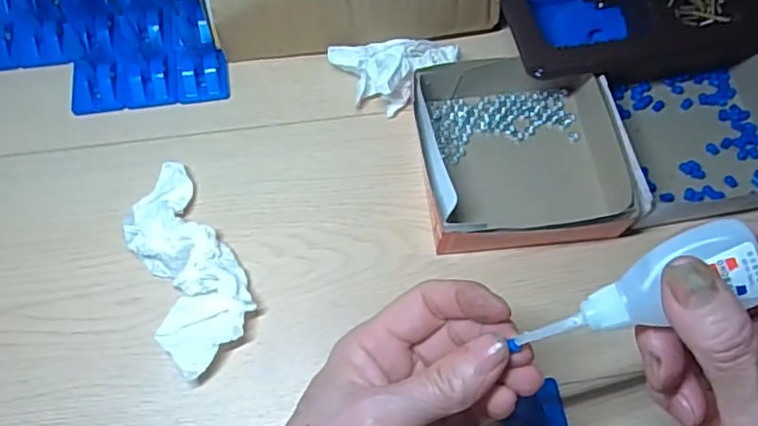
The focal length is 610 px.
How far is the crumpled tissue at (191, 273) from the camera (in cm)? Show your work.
Edge pixels: (168, 161), (193, 380)
Real size ≈ 12.9 cm
Size in pixels = √((193 − 168)² + (380 − 161)²) = 220 px
Depth = focal length × real size / size in pixels = 610 × 12.9 / 220 = 35.8 cm
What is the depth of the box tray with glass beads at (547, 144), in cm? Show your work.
Edge pixels: (424, 188), (649, 188)
Real size ≈ 14.2 cm
Size in pixels = 649 − 424 = 225 px
Depth = focal length × real size / size in pixels = 610 × 14.2 / 225 = 38.5 cm
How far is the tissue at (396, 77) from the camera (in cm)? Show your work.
Edge pixels: (329, 62), (458, 47)
Real size ≈ 8.8 cm
Size in pixels = √((458 − 329)² + (62 − 47)²) = 130 px
Depth = focal length × real size / size in pixels = 610 × 8.8 / 130 = 41.3 cm
